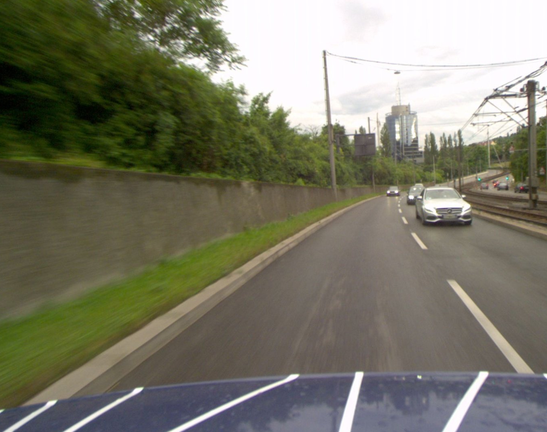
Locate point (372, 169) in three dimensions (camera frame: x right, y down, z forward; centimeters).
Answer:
(1567, -714, 5536)

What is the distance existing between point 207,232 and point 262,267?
186 centimetres

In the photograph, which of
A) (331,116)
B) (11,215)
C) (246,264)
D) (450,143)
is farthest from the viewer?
(450,143)

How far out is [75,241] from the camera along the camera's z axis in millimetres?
5312

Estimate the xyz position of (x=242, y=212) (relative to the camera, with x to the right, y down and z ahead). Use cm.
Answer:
(-72, -12, 1080)

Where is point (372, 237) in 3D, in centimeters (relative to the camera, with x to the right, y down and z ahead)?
(323, 69, 1142)

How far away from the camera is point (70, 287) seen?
17.0 ft

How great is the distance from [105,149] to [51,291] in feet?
13.1

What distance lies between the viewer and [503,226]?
1136 cm

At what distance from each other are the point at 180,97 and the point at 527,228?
10.8 m

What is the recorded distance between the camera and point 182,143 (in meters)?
10.3

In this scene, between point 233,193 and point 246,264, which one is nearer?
point 246,264

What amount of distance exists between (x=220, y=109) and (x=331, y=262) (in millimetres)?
6202

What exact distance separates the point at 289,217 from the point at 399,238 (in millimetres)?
5617

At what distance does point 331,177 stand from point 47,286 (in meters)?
28.9

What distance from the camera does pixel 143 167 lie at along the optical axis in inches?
362

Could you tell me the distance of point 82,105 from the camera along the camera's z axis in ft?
22.7

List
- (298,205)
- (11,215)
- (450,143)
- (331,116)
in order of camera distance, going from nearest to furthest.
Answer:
(11,215) < (298,205) < (331,116) < (450,143)

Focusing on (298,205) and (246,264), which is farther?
(298,205)

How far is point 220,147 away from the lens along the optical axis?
530 inches

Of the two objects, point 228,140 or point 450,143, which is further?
point 450,143

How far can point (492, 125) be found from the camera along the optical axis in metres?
17.6

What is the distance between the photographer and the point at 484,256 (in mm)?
7544
